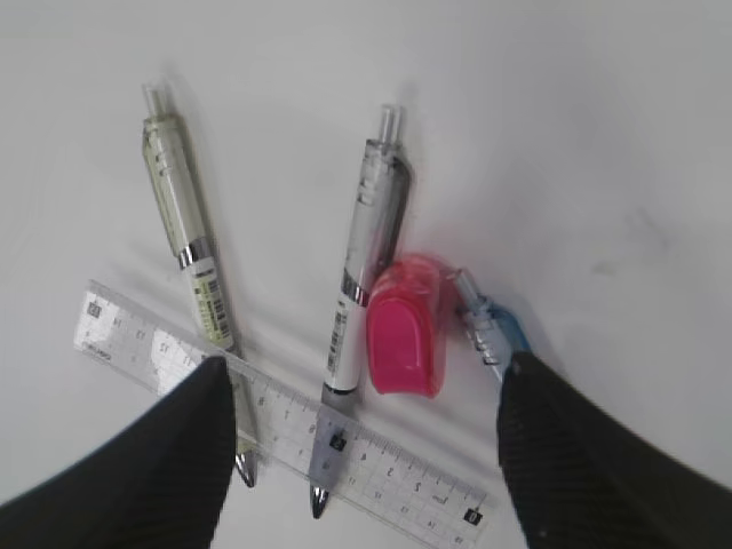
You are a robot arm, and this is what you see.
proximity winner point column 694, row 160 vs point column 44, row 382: point column 694, row 160
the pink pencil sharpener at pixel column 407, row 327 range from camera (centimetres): 15.0
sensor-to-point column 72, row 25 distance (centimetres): 19.6
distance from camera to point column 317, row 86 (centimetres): 17.7
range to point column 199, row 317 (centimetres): 19.6
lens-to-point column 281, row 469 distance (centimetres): 21.6
